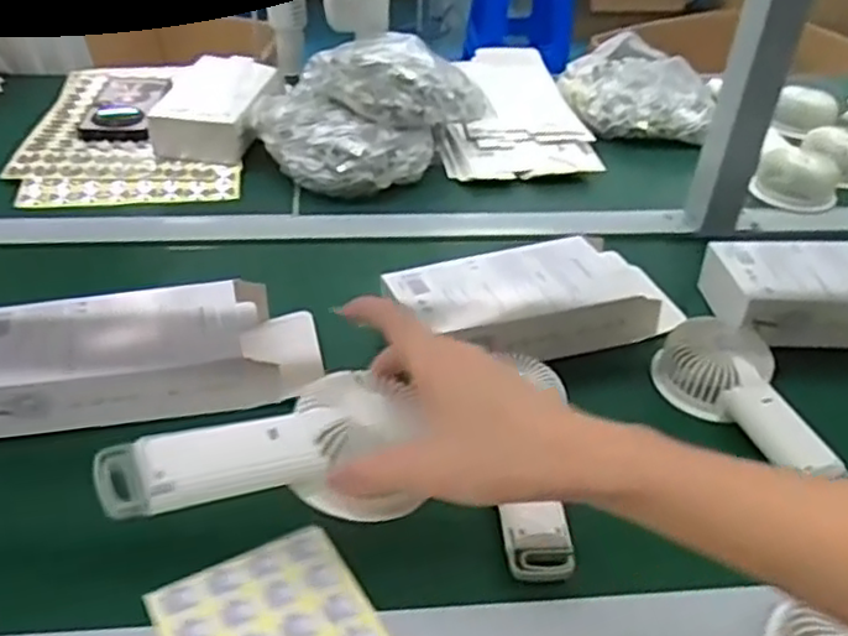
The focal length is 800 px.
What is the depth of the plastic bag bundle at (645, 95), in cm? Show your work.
Opposite edges: (558, 88), (708, 88)
Physical span: about 18.7 cm
Apparent span = 708 - 558 = 150 px
Distance = focal length * physical span / apparent span = 800 * 18.7 / 150 = 99.7 cm
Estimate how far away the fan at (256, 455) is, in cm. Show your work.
Opposite edges: (98, 499), (419, 503)
Physical span: about 16.8 cm
Apparent span = sqrt((419 - 98)^2 + (503 - 499)^2) = 321 px
Distance = focal length * physical span / apparent span = 800 * 16.8 / 321 = 41.9 cm
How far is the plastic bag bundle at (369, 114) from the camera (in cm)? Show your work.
Opposite edges: (290, 179), (437, 54)
Physical span: about 21.1 cm
Apparent span = sqrt((437 - 290)^2 + (179 - 54)^2) = 193 px
Distance = focal length * physical span / apparent span = 800 * 21.1 / 193 = 87.5 cm
